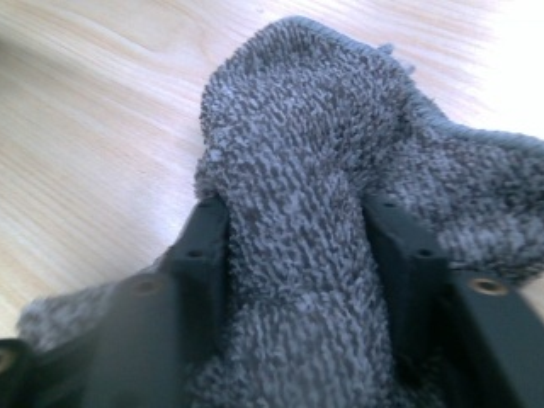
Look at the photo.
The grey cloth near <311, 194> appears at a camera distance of 3.4 inches.
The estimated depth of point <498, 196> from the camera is 3.6 inches.
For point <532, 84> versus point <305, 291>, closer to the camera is point <305, 291>.
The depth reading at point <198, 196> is 4.4 inches.
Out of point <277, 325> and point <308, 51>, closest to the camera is point <277, 325>.
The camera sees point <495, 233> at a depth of 3.4 inches.
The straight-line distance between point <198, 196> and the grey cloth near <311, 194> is 1.6 inches.
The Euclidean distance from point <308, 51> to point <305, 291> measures 3.0 inches.
